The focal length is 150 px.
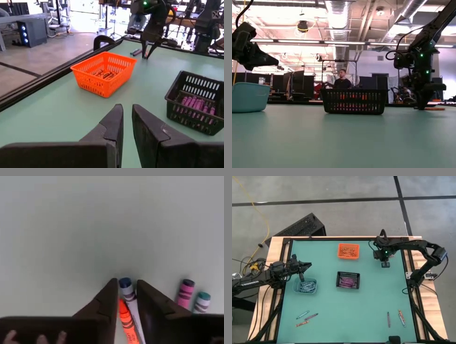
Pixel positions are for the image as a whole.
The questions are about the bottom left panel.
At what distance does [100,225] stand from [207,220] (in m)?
0.078

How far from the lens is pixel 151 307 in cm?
6.7

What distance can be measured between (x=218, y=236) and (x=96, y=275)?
97mm

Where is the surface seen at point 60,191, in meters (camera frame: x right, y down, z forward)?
(-0.030, -0.040, 0.088)

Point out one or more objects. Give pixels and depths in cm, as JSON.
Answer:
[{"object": "teal crayon", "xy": [201, 302], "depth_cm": 12.8}, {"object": "pink crayon", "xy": [185, 292], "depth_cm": 12.1}]

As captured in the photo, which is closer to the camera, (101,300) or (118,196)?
(101,300)

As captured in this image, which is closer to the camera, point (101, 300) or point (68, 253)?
point (101, 300)

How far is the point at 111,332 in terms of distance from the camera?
0.210ft

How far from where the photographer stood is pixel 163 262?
4.55 inches

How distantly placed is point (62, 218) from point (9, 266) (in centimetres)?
4.6

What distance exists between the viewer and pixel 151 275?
0.386 ft

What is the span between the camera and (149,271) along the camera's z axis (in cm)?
11.6

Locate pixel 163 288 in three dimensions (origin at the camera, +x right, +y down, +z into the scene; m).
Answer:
(0.042, 0.023, 0.123)

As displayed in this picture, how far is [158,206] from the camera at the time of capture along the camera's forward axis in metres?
0.102

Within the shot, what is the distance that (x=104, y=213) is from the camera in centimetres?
9.6

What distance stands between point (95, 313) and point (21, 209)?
74mm

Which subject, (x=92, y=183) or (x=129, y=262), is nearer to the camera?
(x=92, y=183)

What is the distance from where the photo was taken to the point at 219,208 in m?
0.109
